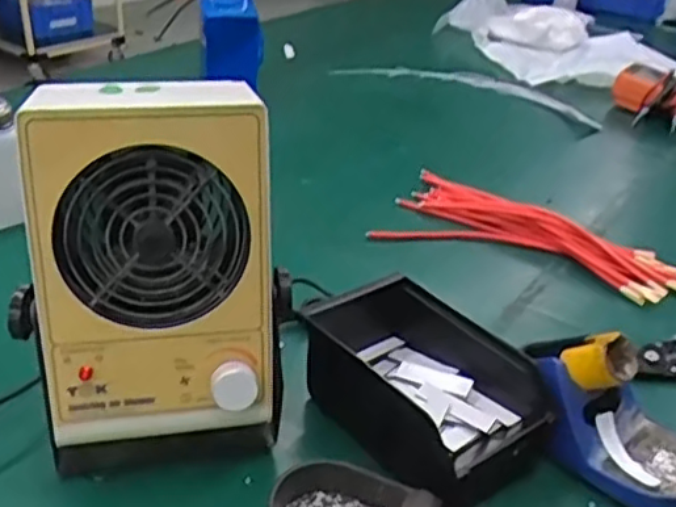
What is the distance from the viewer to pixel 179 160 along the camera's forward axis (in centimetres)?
43.8

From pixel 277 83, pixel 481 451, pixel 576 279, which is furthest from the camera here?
pixel 277 83

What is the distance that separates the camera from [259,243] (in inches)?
18.08

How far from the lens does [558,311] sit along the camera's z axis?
2.309 ft

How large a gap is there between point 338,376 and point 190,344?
0.116m

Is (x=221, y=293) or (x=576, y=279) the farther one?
(x=576, y=279)

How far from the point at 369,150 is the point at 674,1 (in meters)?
0.732

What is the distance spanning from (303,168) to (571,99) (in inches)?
18.13

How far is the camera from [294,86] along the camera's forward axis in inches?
41.06

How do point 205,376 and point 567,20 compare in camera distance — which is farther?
point 567,20

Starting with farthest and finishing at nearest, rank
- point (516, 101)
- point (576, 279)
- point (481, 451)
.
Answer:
point (516, 101), point (576, 279), point (481, 451)

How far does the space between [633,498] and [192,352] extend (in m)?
0.306

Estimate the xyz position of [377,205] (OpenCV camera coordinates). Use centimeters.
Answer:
(4.3, -5.3, 84.4)

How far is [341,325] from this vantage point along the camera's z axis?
2.111 feet

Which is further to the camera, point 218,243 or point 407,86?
point 407,86

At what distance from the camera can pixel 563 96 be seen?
111.0 cm

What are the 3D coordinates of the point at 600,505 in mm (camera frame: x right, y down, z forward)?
(176, 169, 519)

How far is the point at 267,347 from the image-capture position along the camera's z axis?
48.4 cm

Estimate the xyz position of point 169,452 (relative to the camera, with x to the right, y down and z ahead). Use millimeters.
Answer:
(-117, 139, 530)

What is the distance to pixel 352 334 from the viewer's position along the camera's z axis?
0.642 m

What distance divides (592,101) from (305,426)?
73.1cm

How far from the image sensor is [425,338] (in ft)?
1.971

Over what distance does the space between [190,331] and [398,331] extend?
0.666ft
